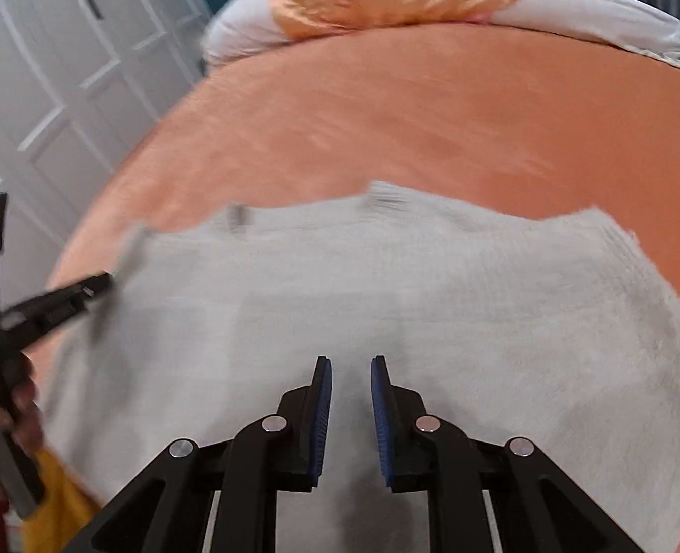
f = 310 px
The spot at pixel (501, 416) appears at a camera distance of 11.4 cm.
The 3D distance between the spot at pixel (119, 434) and the spot at pixel (573, 421) comes to 31.0 cm.
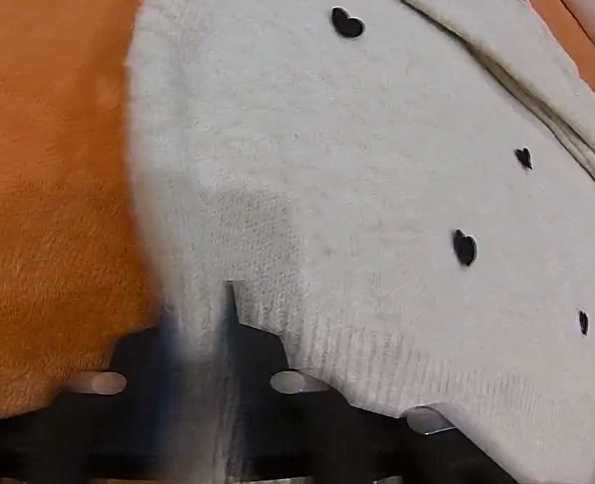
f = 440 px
The spot at pixel (370, 283) appears at a camera distance of 16.2 cm.
The 3D distance between the spot at pixel (410, 162) and the spot at pixel (370, 283) comes to 6.6 cm.
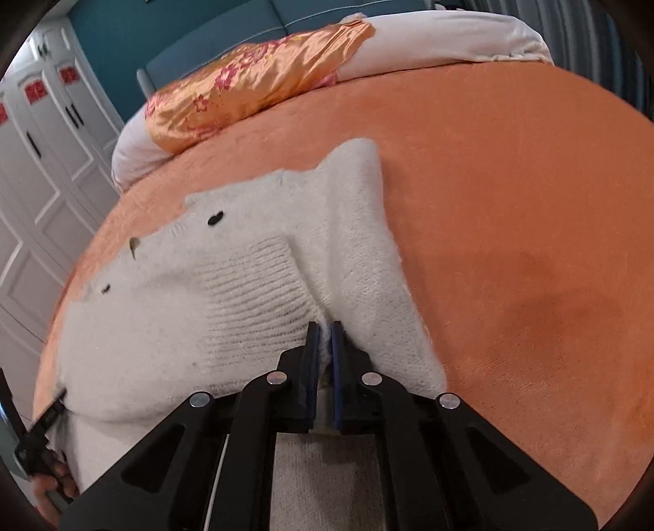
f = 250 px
The spot at pixel (128, 364) appears at a camera distance of 16.2 cm.
The 3D distance between the spot at pixel (334, 264) and the spot at pixel (479, 378) comes to 9.6 cm.
